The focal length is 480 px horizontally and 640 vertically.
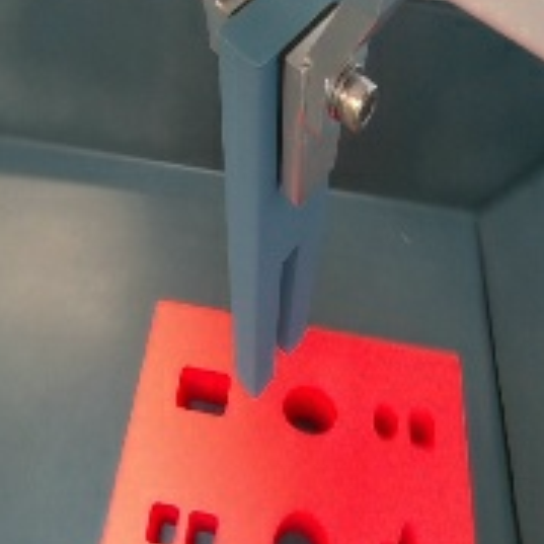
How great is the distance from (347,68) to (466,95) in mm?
342

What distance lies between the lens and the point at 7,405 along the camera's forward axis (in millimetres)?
371

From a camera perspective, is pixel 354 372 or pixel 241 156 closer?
pixel 241 156

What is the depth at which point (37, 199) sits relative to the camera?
1.492 ft

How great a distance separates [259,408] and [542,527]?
0.209 m

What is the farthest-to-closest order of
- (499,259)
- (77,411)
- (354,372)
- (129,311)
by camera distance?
(499,259), (129,311), (77,411), (354,372)

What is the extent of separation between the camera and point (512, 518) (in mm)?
365

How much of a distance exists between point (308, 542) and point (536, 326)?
22.5 cm

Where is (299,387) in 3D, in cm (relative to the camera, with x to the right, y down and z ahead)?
(1.9, 6.2, 34.4)

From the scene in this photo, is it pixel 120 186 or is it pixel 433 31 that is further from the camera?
pixel 120 186

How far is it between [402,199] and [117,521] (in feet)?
1.119

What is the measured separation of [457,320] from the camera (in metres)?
0.431

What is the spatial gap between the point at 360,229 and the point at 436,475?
196mm

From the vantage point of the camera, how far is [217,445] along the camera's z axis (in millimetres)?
322

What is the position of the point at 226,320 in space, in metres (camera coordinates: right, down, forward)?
(-0.035, 0.027, 0.360)

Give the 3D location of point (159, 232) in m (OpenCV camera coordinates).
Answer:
(-0.108, -0.029, 0.449)

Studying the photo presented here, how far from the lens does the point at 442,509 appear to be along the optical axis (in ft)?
1.034

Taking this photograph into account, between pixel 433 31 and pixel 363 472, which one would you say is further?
pixel 433 31

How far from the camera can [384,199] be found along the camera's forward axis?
483 millimetres

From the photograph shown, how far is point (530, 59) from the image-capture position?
38.3 cm

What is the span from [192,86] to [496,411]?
338 mm

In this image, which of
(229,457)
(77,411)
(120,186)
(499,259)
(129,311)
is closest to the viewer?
(229,457)

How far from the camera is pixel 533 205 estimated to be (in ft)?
1.407
